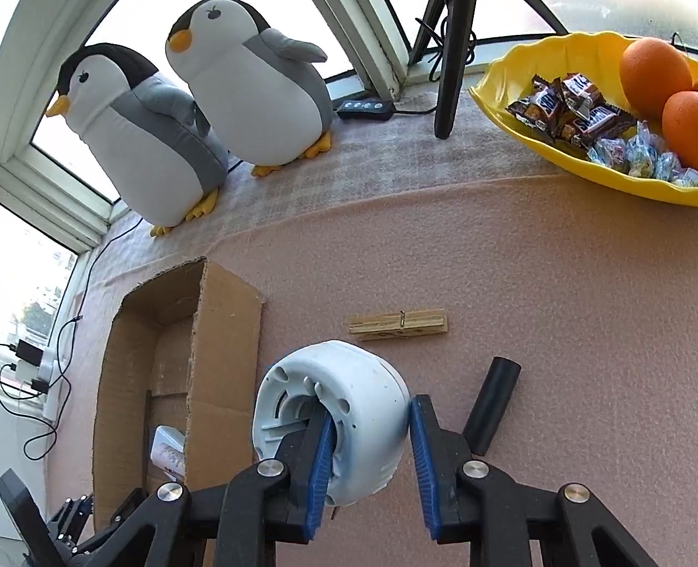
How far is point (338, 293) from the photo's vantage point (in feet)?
0.801

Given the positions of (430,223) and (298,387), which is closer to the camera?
(298,387)

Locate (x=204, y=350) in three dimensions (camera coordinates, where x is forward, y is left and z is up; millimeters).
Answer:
(196, 92, -40)

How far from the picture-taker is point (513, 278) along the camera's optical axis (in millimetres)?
189

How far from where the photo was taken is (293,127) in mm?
313

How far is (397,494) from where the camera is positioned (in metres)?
0.162

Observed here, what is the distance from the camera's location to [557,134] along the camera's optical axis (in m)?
0.198

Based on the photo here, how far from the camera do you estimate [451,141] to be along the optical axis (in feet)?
0.881

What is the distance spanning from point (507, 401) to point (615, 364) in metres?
0.068

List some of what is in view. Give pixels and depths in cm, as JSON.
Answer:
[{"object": "yellow dish", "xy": [535, 56], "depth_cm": 21.6}, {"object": "wooden clothespin", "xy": [398, 325], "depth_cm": 19.8}, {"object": "black cylinder", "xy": [491, 408], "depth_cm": 15.0}, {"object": "black tripod", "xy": [453, 48], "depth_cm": 21.0}, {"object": "box", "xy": [229, 354], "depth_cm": 21.7}]

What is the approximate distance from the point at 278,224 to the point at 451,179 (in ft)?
0.531

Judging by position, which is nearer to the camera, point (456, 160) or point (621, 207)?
point (621, 207)

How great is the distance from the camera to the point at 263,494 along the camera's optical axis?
0.207 ft

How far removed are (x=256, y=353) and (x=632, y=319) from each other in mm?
257

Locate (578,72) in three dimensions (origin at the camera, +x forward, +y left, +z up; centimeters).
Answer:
(19.7, -18.9, 19.0)

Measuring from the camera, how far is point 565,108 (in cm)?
19.7

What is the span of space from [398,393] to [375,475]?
0.098 feet

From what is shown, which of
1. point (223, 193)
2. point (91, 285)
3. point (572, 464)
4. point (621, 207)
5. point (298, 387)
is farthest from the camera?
point (91, 285)
